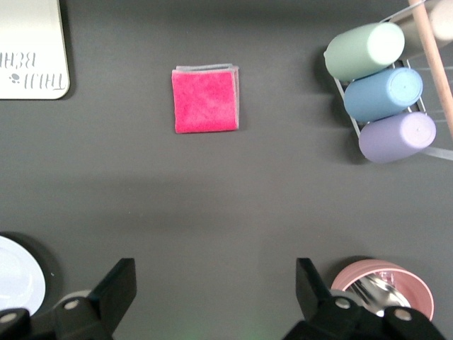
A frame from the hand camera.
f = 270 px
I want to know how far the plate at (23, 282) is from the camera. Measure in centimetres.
61.2 centimetres

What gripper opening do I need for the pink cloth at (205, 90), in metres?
0.118 metres

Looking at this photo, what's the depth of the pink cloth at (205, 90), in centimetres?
50.2 centimetres

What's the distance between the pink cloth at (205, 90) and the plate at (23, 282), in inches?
23.3 inches

